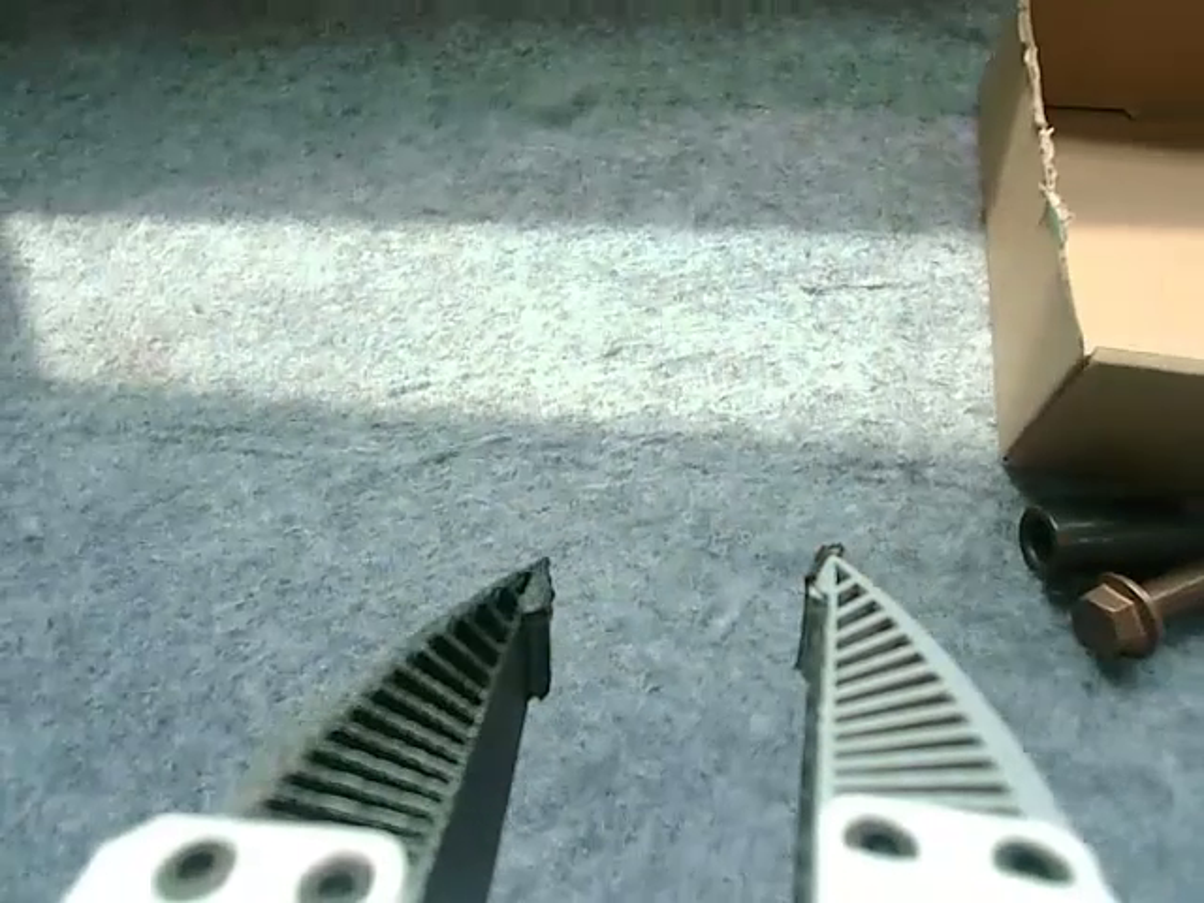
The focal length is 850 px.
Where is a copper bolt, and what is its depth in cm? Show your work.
Position in the image: (1118, 619)
Edge pixels: (1136, 583), (1146, 656)
Size in pixels = √((1146 − 1136)² + (656 − 583)²) = 74 px
Physical size ≈ 1.7 cm
Distance from the camera = focal length × physical size / size in pixels = 850 × 1.7 / 74 = 19.5 cm
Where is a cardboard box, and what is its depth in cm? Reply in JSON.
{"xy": [1093, 83], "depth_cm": 28.6}
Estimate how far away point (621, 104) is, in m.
0.312
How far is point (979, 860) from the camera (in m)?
0.073
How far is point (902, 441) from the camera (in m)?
0.237
